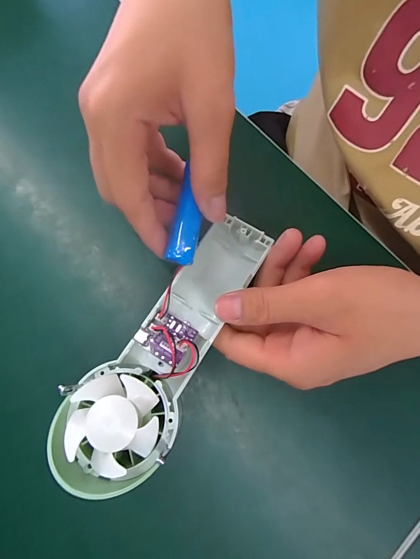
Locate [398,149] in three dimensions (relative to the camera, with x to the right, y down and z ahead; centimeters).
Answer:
(12.7, -8.7, 21.1)

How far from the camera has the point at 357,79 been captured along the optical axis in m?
0.191

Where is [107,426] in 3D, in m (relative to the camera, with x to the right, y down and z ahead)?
(-0.051, 0.073, 0.155)

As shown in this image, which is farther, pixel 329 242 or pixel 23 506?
pixel 23 506

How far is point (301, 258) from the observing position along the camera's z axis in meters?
0.197

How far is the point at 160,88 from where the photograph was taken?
0.141 meters

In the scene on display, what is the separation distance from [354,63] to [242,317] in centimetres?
16.4

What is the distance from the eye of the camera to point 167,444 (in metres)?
0.169

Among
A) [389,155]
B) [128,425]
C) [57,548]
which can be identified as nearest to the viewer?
[128,425]

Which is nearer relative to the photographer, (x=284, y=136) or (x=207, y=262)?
(x=207, y=262)

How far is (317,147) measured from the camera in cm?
28.7

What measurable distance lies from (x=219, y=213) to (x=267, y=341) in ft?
0.262

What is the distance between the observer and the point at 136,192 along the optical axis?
6.46 inches

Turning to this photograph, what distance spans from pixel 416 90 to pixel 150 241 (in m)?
0.188

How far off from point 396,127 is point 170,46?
0.507 feet

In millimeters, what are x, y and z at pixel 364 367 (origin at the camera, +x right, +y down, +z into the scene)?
(81, 46, 164)

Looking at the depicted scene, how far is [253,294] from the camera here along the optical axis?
0.577 ft

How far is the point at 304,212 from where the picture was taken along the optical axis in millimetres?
264

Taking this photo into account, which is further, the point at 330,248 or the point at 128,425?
the point at 330,248

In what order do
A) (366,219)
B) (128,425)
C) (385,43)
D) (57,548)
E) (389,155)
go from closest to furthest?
(128,425) → (385,43) → (389,155) → (366,219) → (57,548)

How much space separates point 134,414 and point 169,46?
0.173 metres

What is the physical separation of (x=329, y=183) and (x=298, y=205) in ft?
0.114

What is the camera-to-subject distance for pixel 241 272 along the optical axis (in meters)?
0.209
